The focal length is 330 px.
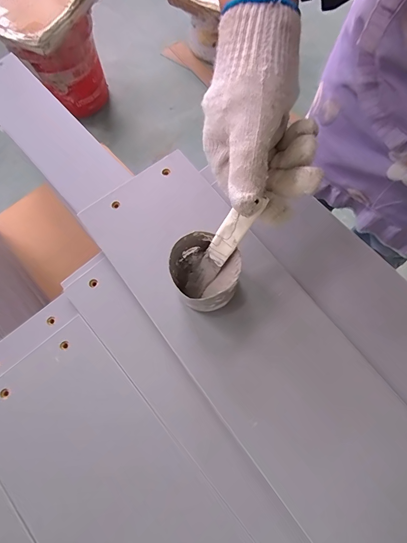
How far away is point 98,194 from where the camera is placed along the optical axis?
1.173 metres

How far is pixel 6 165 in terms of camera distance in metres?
1.293

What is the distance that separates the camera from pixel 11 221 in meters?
1.081

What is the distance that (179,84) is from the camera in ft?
4.394

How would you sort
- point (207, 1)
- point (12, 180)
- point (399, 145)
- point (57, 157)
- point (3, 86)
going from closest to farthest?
point (399, 145) < point (3, 86) < point (57, 157) < point (207, 1) < point (12, 180)

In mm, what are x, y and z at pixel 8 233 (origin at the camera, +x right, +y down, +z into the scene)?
(-642, -124, 1089)

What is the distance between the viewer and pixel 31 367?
309 millimetres

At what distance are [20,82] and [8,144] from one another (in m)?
0.560

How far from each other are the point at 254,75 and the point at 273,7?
4.4 centimetres

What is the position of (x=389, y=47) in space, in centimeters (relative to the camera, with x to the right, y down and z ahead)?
(20.9, -25.1, 37.1)

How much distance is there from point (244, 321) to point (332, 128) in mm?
368

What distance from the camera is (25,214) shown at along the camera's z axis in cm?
109.6

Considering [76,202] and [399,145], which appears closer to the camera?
[399,145]

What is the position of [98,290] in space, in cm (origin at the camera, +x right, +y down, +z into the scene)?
(-10.5, 1.9, 33.1)

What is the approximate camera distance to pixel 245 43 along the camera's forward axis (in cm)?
20.6

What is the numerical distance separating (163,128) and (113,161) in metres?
0.248

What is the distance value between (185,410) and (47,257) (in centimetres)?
103.6

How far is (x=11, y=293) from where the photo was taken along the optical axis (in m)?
1.149

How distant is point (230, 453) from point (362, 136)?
46.0cm

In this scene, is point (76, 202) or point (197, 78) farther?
point (197, 78)

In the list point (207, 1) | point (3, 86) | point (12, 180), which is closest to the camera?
point (3, 86)

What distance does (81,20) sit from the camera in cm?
104.4

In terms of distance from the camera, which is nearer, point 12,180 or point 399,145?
point 399,145
